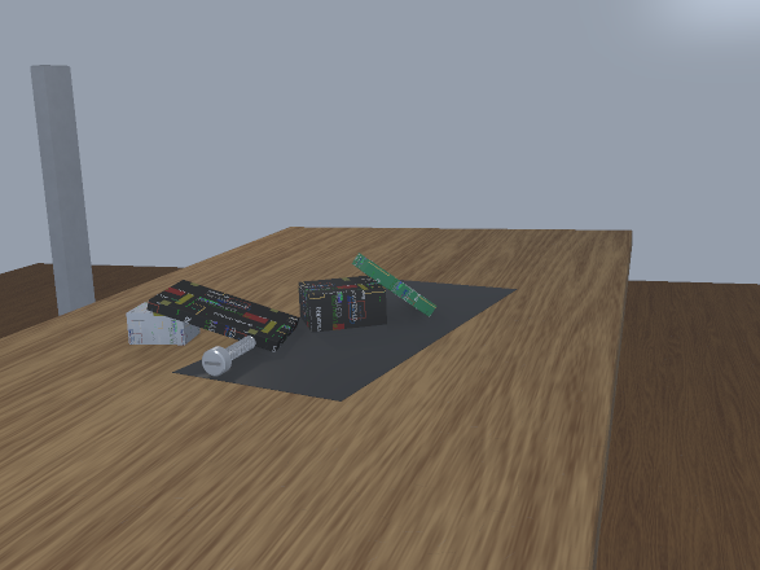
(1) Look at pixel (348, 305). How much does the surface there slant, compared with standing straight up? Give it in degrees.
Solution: 0
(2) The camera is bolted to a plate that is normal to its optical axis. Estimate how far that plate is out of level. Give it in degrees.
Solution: 77
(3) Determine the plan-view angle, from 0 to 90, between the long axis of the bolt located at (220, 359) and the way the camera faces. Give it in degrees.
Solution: 21
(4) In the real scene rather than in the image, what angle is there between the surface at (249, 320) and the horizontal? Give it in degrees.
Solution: 18
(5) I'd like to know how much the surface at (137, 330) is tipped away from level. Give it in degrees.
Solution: 90
